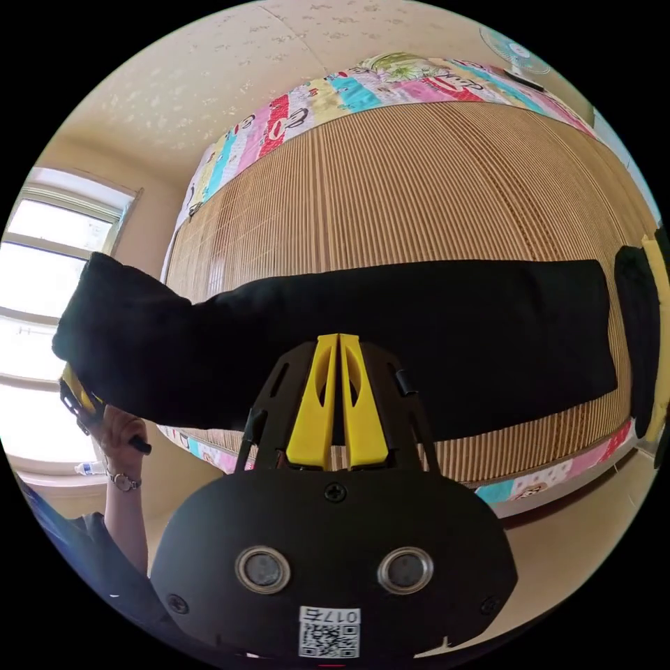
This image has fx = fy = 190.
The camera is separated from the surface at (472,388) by 8 inches.
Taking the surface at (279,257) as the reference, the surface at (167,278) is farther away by 12 inches.
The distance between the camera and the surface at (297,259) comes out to 14 inches.
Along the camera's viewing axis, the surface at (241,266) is 17 inches out.
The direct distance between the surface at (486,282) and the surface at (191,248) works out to 35 inches.
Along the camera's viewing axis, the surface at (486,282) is 8 inches out.
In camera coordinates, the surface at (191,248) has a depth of 23 inches.
